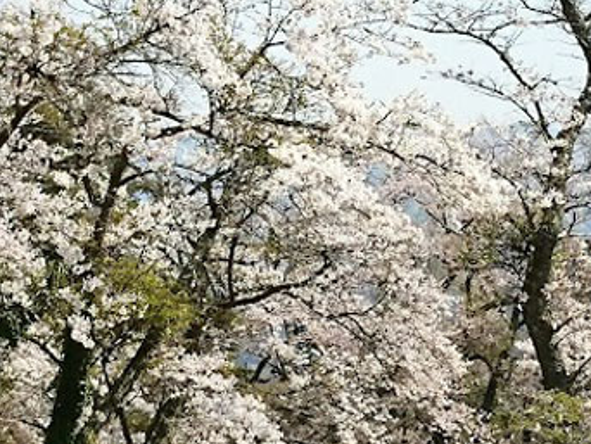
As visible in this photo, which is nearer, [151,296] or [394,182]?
[151,296]

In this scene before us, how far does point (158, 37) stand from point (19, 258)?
287cm

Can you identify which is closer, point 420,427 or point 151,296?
point 151,296

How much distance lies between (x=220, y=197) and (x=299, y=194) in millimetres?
1040

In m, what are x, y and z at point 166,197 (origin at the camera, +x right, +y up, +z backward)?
(-1.61, 0.29, -14.77)

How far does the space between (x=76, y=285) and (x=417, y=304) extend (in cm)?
630

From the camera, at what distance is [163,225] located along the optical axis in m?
14.3

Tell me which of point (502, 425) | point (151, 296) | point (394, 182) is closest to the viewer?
point (151, 296)

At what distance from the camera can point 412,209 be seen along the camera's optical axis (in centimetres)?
2323

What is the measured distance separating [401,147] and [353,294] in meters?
2.88

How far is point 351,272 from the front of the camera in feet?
53.4

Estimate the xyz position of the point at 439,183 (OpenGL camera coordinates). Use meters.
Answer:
(1.94, 0.51, -15.28)

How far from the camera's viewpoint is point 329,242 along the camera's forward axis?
51.6ft

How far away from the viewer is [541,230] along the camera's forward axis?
16.4 metres

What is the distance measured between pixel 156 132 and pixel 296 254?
3.40 metres

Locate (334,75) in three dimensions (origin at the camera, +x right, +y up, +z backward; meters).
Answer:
(0.50, 1.81, -14.41)

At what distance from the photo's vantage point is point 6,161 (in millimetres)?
13220

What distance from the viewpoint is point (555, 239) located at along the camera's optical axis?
16.3 m

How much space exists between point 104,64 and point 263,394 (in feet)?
32.7

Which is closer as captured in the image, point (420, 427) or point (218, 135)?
point (218, 135)

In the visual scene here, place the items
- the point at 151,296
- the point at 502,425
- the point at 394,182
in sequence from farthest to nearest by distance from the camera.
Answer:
the point at 394,182
the point at 502,425
the point at 151,296

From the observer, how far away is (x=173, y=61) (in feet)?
43.6

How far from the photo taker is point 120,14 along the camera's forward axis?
43.8ft
